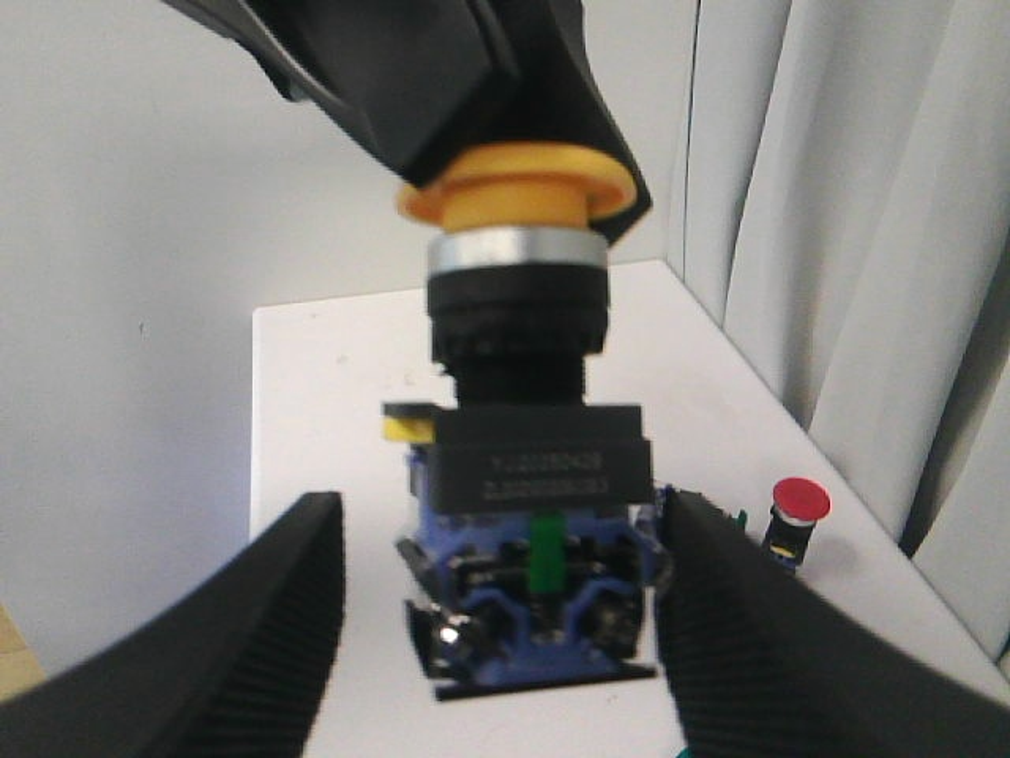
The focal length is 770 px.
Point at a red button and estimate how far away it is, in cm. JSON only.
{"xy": [800, 498], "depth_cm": 54.9}
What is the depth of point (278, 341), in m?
0.811
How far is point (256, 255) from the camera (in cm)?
80.8
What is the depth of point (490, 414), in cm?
10.3
